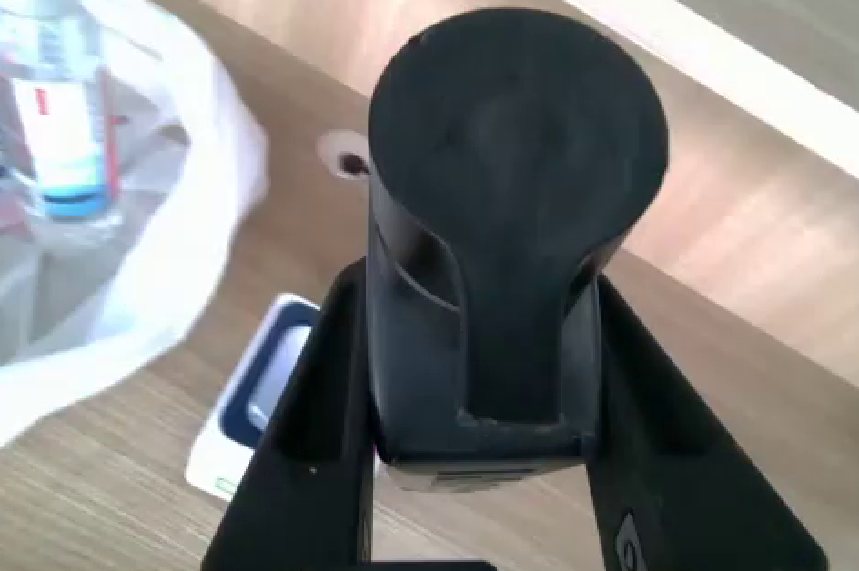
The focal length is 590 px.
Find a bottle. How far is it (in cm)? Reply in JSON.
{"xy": [42, 62], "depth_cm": 27.2}
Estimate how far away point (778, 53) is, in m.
0.265
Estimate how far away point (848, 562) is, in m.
0.488
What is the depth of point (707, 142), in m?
0.459
